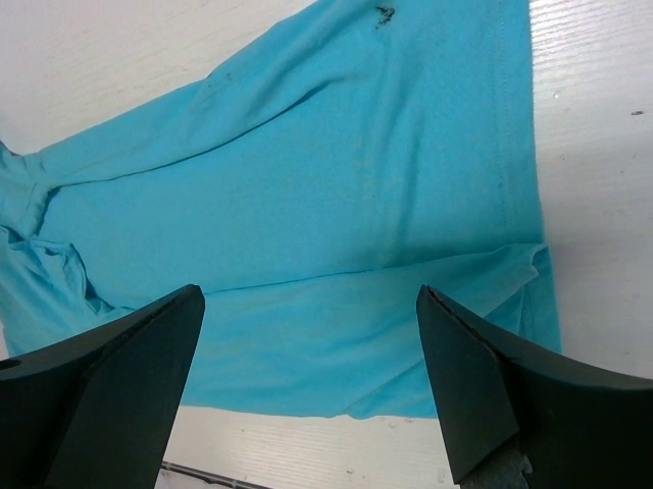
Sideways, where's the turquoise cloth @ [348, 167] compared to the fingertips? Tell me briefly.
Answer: My estimate is 1.9 cm right.
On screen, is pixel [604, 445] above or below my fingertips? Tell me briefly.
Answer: Pixel [604, 445] appears below the fingertips in the camera image.
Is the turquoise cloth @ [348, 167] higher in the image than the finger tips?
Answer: Yes.
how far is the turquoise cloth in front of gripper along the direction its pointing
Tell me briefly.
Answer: About 11.6 cm along the axis.
